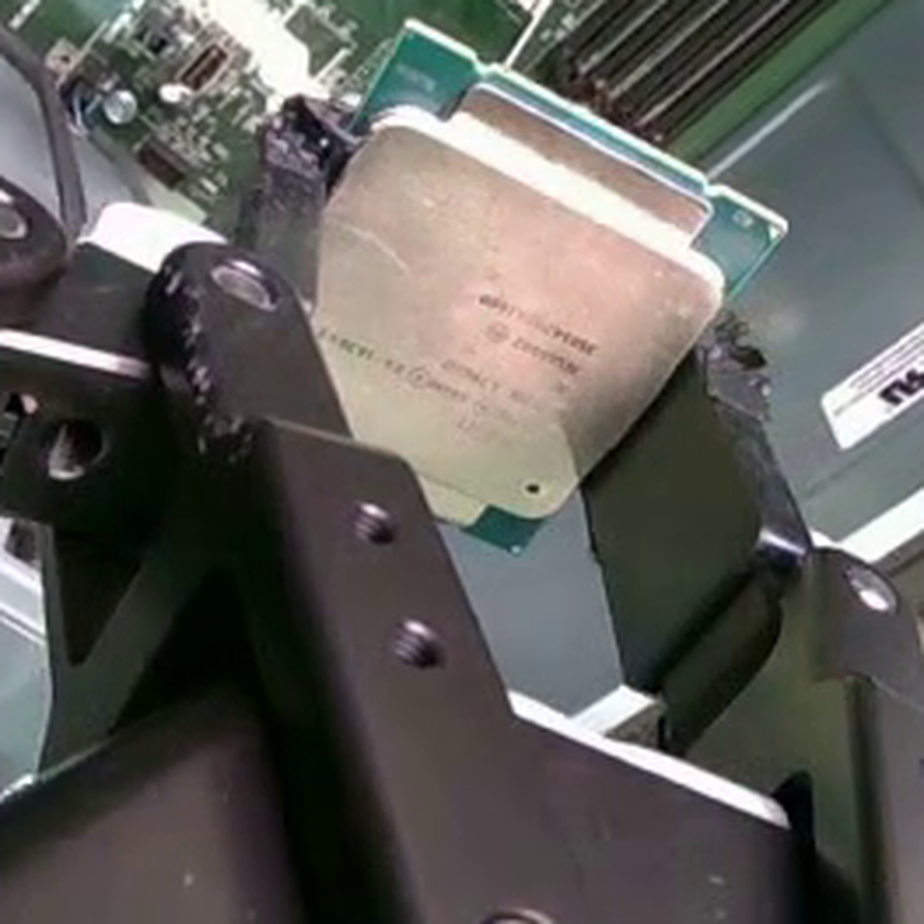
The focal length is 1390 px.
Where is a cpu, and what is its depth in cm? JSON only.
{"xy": [519, 302], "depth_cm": 14.5}
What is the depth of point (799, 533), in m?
0.129
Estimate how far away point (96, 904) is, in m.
0.065
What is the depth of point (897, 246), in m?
0.265
